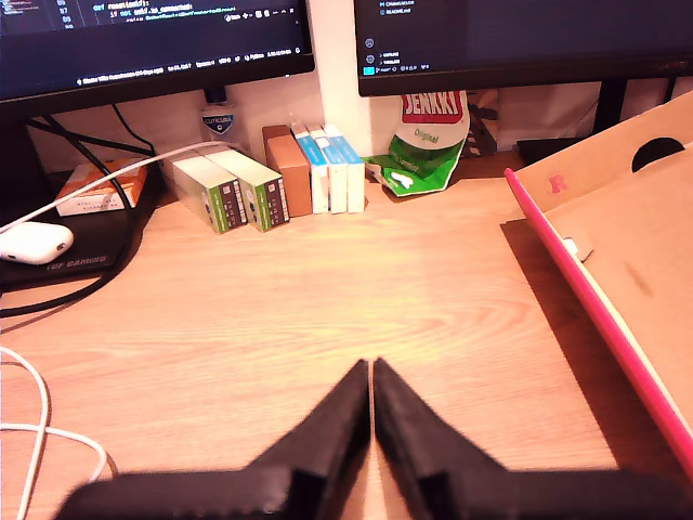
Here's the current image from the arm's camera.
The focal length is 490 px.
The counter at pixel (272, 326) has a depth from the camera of 35.8 centimeters.
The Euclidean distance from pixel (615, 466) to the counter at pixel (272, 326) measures 22.9 centimeters.
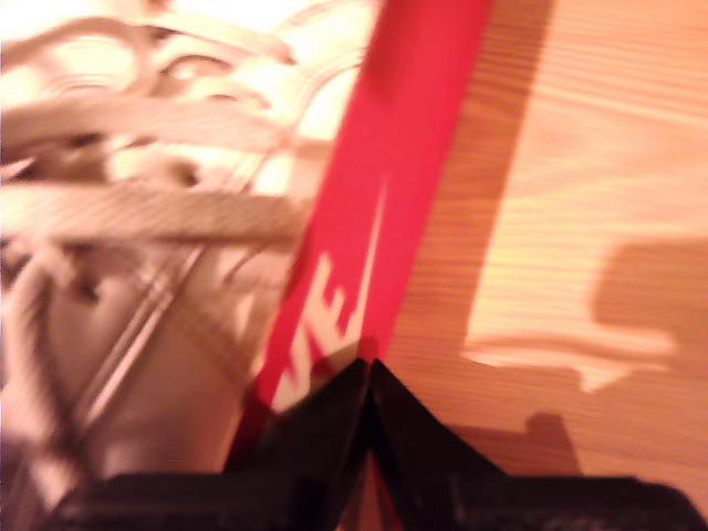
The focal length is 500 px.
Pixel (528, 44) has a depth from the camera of 18.4 centimeters.
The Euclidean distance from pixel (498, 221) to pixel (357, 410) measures 9.3 centimeters.
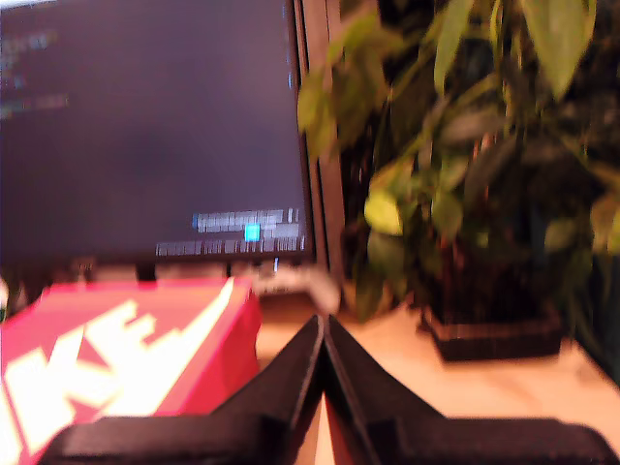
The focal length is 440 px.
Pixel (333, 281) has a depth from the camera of 58.5 centimeters.
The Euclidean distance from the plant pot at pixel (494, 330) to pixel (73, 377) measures 35.7 centimeters.
